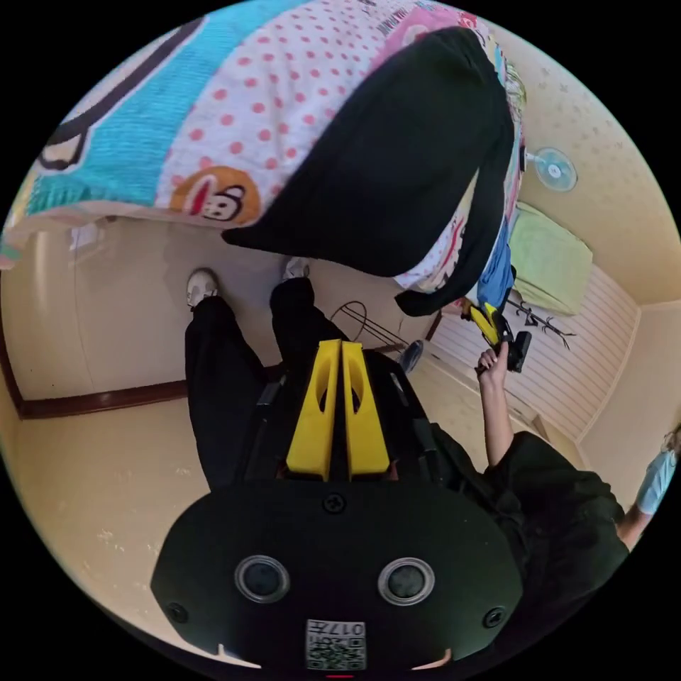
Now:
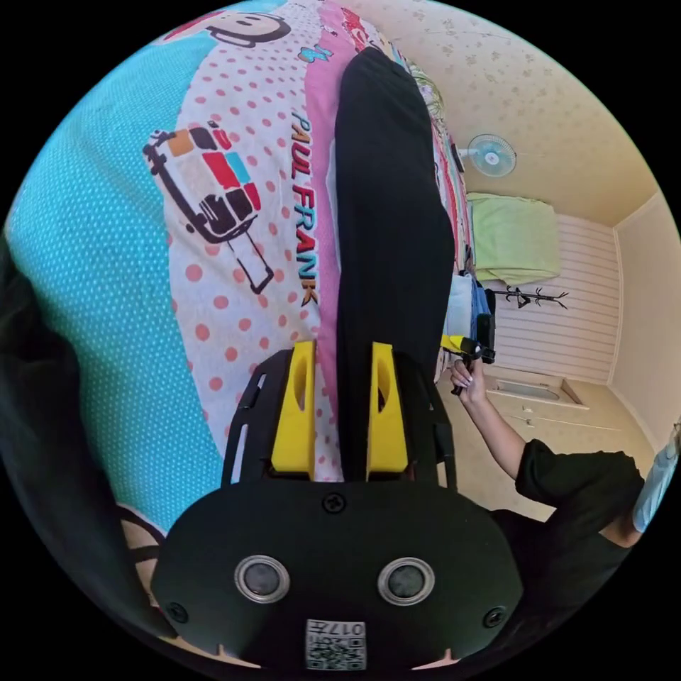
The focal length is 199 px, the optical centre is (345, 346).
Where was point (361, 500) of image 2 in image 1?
on the gripper
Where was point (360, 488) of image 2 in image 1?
on the gripper
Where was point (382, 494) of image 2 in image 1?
on the gripper
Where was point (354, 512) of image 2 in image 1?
on the gripper
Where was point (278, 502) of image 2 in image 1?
on the gripper
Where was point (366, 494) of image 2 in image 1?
on the gripper
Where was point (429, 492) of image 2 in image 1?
on the gripper
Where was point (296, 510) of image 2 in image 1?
on the gripper
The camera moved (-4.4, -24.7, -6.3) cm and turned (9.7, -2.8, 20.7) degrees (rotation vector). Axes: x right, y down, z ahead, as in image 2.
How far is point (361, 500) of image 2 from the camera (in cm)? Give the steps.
Match in image 1: it moves with the camera, so can't triangulate
Depth ≈ 4.7 cm
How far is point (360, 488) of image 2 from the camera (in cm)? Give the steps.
Match in image 1: it moves with the camera, so can't triangulate
Depth ≈ 5.0 cm
